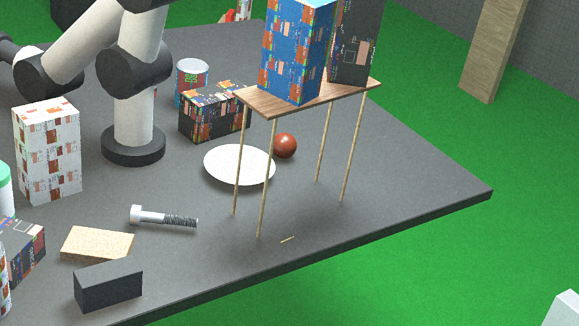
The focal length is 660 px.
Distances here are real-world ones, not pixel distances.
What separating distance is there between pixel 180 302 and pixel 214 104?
497mm

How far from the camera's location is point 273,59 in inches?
42.91

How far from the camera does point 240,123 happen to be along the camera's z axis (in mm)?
1512

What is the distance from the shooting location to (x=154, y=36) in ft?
3.991

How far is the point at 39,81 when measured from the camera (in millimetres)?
1397

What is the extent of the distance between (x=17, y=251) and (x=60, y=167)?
22.0cm

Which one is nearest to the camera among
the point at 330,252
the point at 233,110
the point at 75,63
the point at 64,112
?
the point at 64,112

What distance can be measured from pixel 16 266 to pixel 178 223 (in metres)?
0.285

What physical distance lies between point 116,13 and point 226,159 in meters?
0.376

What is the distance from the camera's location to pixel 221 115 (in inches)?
57.30

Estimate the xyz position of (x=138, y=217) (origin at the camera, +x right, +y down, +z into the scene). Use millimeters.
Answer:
(-267, 97, 1176)

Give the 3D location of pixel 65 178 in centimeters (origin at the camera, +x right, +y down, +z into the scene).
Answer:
(-41.0, 2.8, 121.8)

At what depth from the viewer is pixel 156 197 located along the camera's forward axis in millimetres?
1277

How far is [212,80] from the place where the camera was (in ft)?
5.615

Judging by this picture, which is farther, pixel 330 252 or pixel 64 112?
pixel 330 252

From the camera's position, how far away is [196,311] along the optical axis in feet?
7.472

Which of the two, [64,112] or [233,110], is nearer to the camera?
[64,112]

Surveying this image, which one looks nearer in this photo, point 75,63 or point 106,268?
point 106,268

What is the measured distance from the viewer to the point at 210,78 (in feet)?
5.641

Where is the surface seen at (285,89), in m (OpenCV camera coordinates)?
(-0.007, -0.121, 1.099)

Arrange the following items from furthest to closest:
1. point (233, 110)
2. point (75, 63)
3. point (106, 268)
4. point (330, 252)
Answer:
point (233, 110) > point (75, 63) > point (330, 252) > point (106, 268)

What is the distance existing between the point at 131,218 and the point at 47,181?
0.555ft

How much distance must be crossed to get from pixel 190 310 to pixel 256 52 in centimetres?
93.8
